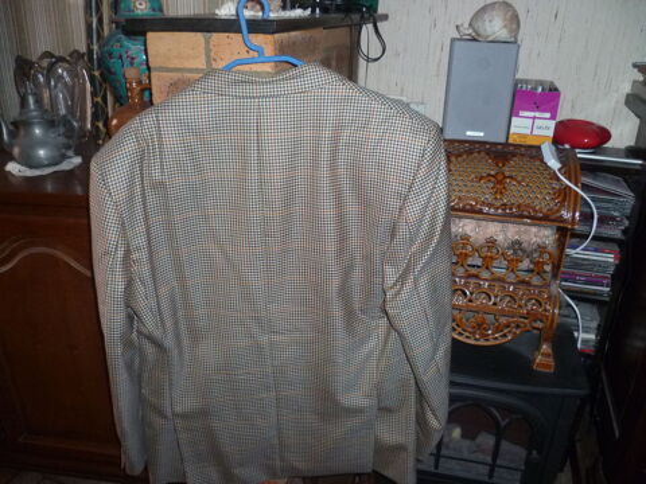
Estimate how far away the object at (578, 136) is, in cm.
116.7
